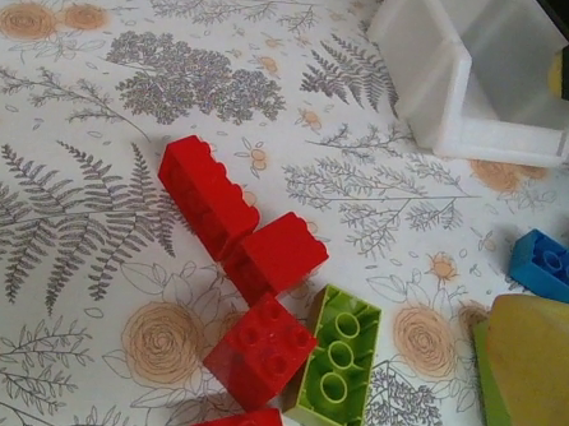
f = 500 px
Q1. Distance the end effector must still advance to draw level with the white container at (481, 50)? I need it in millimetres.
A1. 380 millimetres

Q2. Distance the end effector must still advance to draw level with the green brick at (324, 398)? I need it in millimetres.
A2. 79 millimetres

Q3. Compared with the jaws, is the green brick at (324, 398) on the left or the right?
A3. Right

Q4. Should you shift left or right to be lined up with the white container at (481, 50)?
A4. Right

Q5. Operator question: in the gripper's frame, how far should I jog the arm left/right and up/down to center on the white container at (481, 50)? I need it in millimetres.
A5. Right by 230 millimetres, down by 50 millimetres

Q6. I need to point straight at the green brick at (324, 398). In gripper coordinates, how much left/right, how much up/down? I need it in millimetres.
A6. Right by 40 millimetres, down by 126 millimetres

